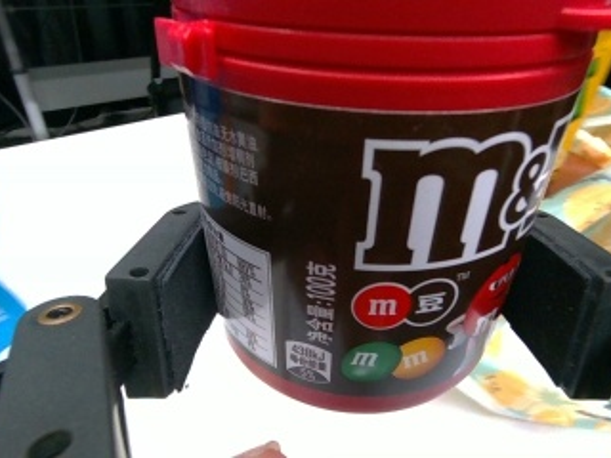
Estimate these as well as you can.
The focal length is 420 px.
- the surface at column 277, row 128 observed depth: 54 millimetres.
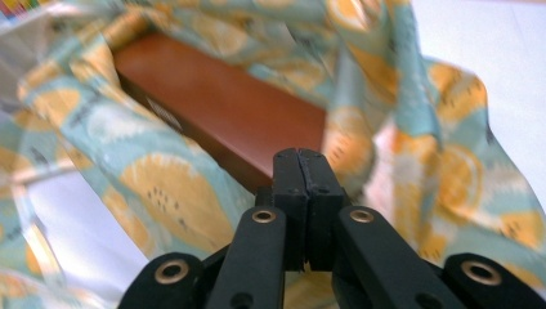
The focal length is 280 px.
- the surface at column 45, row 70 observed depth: 181 millimetres.
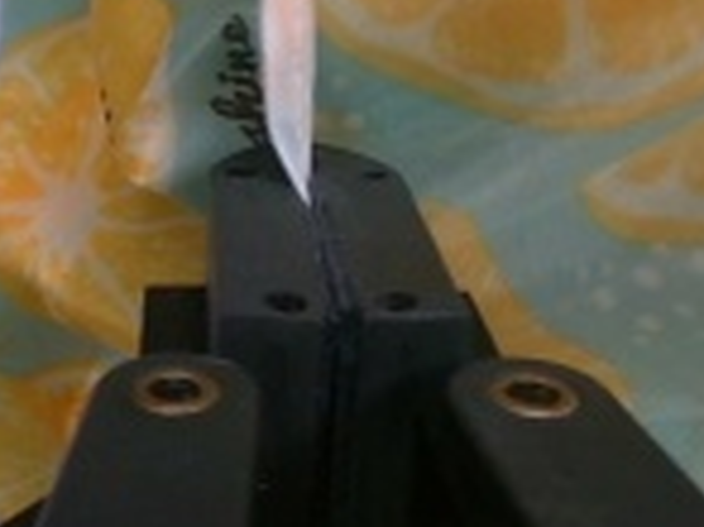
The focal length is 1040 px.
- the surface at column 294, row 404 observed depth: 85 millimetres.
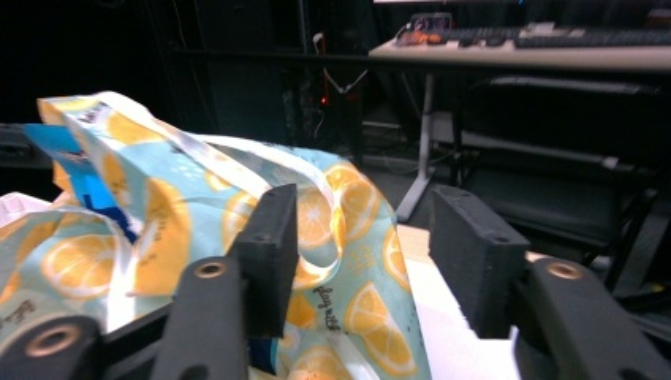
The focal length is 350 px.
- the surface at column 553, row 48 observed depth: 1056 millimetres.
